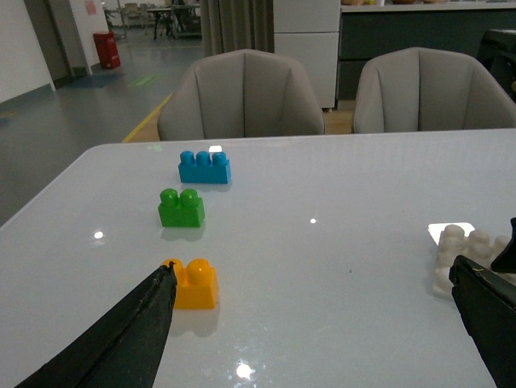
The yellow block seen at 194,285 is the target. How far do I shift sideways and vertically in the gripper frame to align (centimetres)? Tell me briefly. It's 10 centimetres left and 22 centimetres down.
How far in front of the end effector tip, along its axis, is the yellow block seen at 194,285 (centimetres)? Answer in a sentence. The yellow block seen at 194,285 lies ahead of the gripper tips, along the gripper axis, by 20 centimetres.
